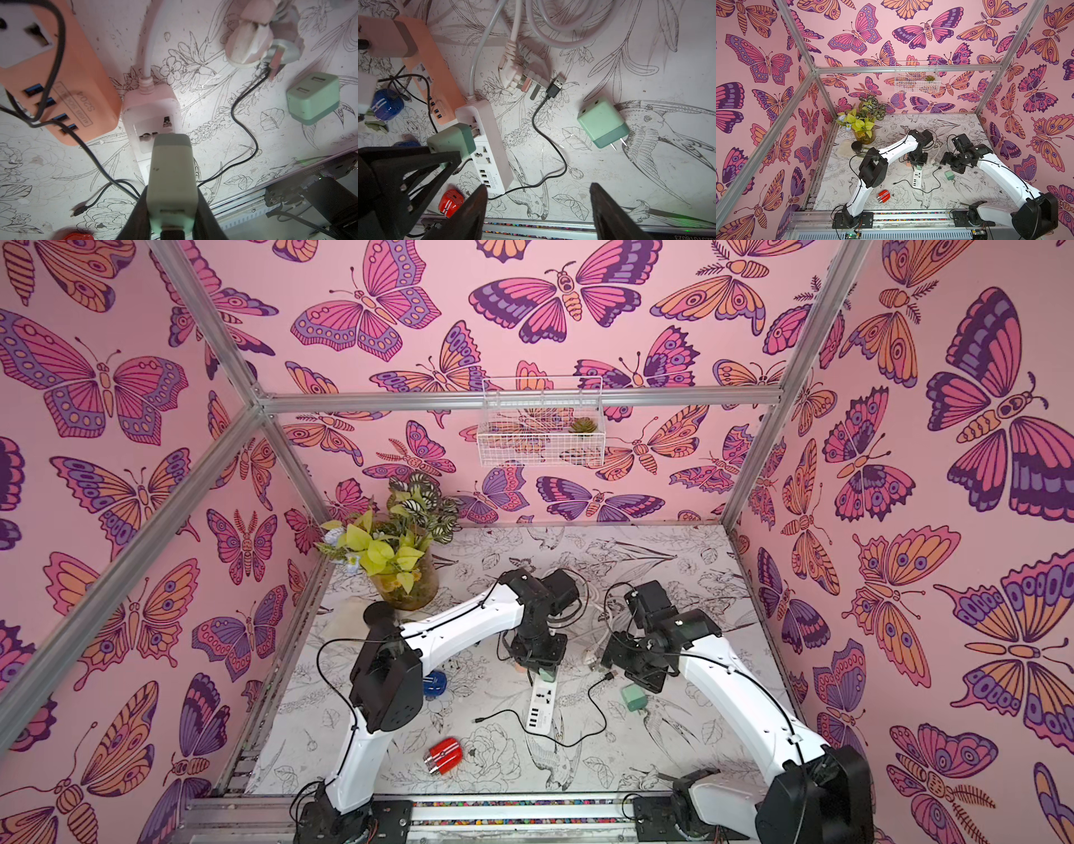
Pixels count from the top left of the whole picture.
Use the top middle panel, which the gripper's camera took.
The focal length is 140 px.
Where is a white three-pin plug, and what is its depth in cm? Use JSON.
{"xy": [509, 72], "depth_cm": 17.4}
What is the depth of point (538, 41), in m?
0.180
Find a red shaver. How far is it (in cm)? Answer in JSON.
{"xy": [450, 202], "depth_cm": 33.4}
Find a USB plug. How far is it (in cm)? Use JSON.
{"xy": [556, 85], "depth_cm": 18.7}
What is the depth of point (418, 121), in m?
0.321
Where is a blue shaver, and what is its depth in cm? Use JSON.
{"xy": [386, 106], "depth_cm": 29.3}
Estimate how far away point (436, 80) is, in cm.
22.0
